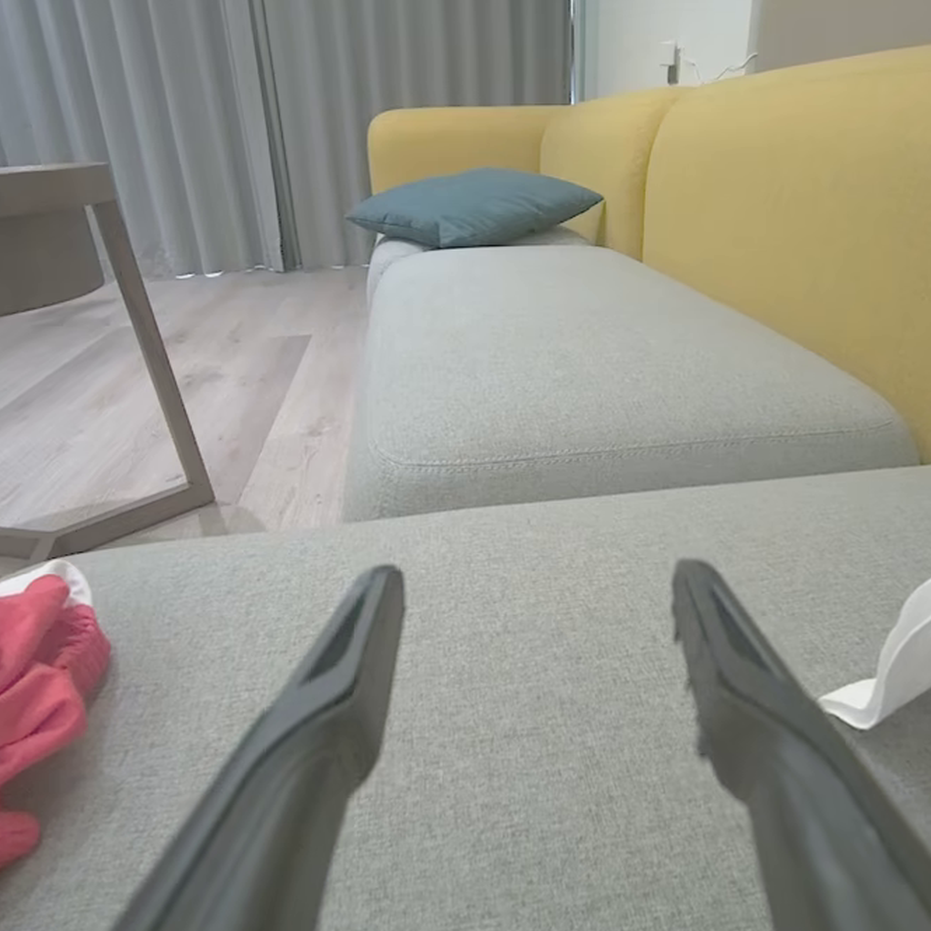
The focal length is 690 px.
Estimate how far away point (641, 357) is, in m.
0.736
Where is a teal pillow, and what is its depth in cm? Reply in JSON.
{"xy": [480, 206], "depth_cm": 160.3}
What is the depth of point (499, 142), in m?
2.584
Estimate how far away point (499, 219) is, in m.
1.593
